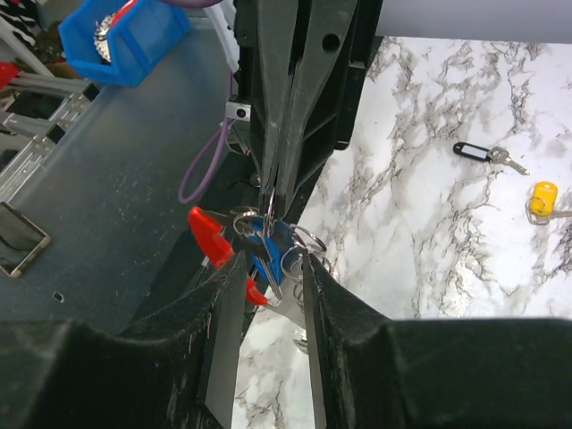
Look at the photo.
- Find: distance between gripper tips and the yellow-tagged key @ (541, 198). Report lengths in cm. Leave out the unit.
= 38.1
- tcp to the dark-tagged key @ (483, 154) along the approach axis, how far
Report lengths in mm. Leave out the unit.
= 264
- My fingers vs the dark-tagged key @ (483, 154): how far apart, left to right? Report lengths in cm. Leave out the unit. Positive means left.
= -25.7
